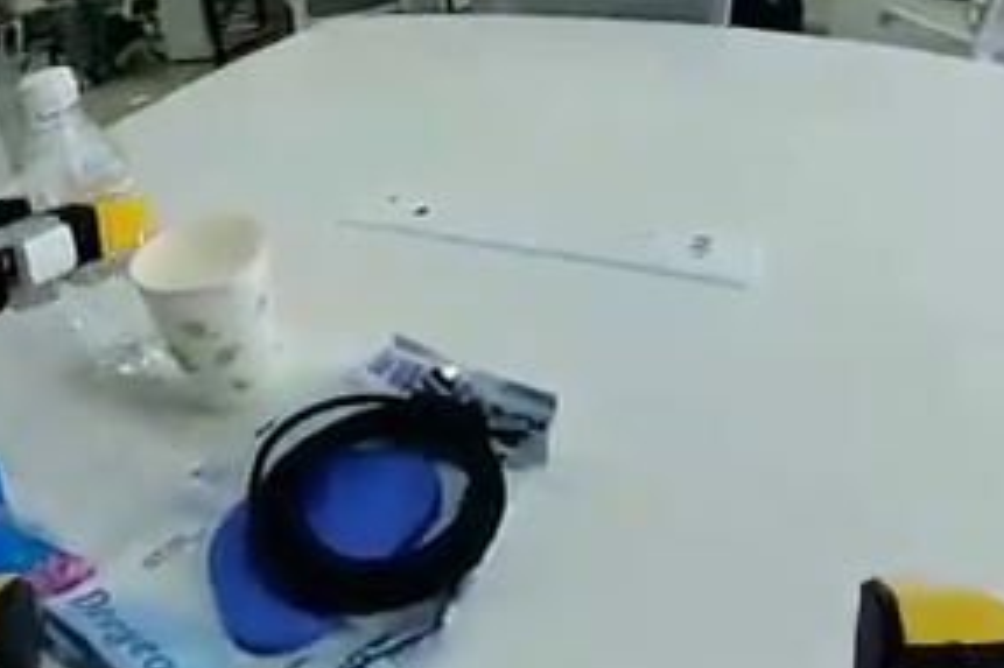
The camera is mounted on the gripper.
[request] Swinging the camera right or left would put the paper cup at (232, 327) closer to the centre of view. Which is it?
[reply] left
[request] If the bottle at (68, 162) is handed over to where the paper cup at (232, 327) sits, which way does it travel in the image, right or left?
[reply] right
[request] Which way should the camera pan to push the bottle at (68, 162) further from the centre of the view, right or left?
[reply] right
